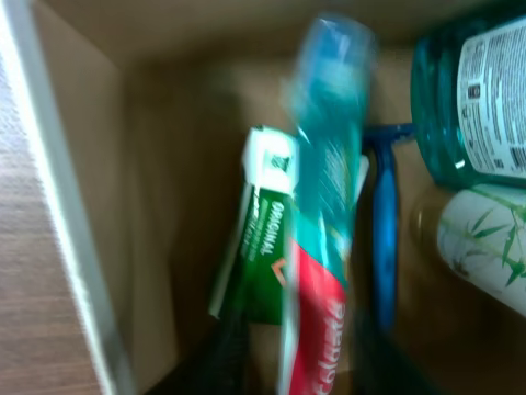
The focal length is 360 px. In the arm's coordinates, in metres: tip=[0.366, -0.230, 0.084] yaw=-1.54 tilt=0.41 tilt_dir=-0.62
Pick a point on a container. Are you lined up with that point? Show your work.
Container: at (145, 80)
Spot straight below the gripper: (262, 256)
Error right in the picture ≈ -0.049 m
Error up in the picture ≈ 0.078 m
Picture right, in the arm's axes = (cos(yaw), sin(yaw)) = (cos(-1.54), sin(-1.54)) = (0.031, -1.000)
Picture up, in the arm's axes = (-sin(yaw), cos(yaw)) = (1.000, 0.031)
Move = error right × picture right + error up × picture up = -0.049 × (0.031, -1.000) + 0.078 × (1.000, 0.031) = (0.076, 0.051) m
New position = tip + move = (0.366, -0.230) + (0.076, 0.051) = (0.442, -0.179) m
Distance to move = √(0.076² + 0.051²) = 0.092 m
Lined up (within 0.02 m)? 0.092 ≥ 0.02, so no
